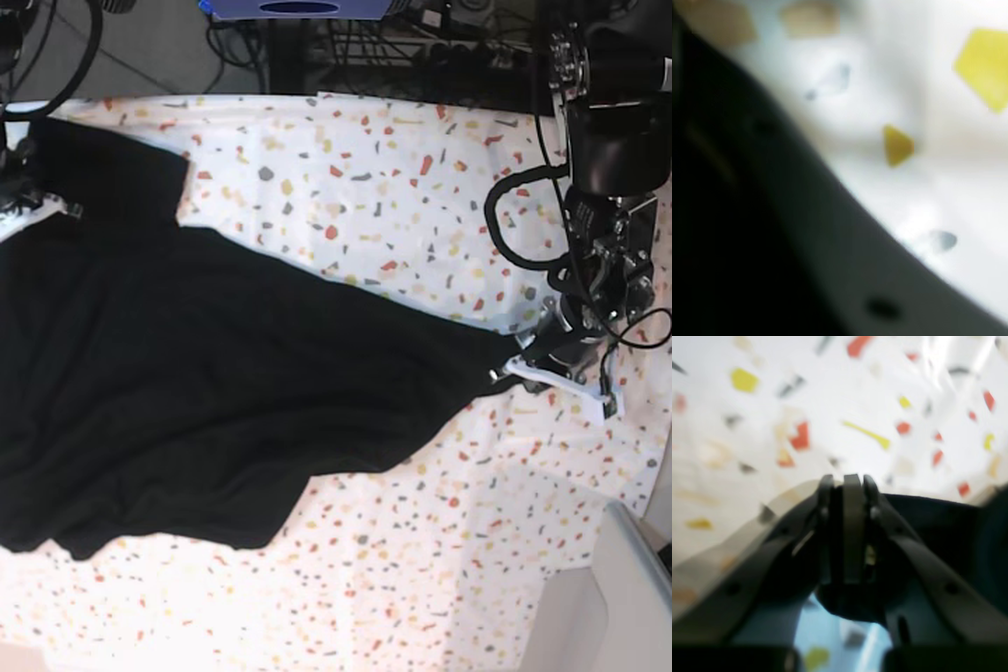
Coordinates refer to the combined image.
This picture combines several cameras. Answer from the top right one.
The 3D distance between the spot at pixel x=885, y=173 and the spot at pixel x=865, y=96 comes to 15 millimeters.
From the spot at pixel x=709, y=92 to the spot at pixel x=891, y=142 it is 42 millimeters.
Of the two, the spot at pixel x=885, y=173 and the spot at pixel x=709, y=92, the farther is the spot at pixel x=885, y=173.
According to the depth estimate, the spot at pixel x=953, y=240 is 132 millimeters from the camera.
